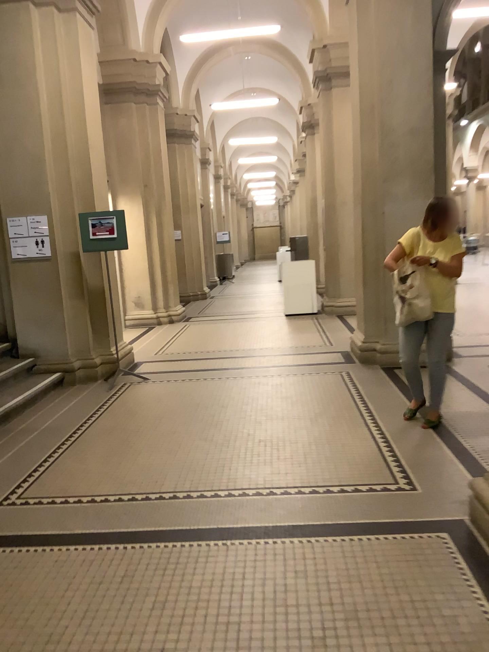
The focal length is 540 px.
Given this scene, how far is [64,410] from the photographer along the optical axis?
4.89 meters

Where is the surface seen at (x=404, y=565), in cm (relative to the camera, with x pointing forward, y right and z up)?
(232, 68, -103)

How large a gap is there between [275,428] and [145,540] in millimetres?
1637

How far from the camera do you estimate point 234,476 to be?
3312mm

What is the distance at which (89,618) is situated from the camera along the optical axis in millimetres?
2123

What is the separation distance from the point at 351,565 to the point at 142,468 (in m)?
1.62

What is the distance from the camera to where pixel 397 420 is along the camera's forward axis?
13.5ft

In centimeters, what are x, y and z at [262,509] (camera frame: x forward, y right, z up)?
(288, 9, -98)

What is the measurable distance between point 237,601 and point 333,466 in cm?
136

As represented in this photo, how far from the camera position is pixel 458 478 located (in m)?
3.10

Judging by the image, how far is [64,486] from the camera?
131 inches

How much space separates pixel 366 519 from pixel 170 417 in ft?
7.04

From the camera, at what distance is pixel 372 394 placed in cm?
477

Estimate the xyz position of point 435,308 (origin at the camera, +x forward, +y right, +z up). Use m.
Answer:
(3.85, 1.34, 0.11)

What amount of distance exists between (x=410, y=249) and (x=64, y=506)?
2813mm

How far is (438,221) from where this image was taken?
3.84 meters

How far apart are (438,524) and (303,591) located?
81 centimetres

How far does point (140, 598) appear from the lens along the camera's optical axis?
2223 mm
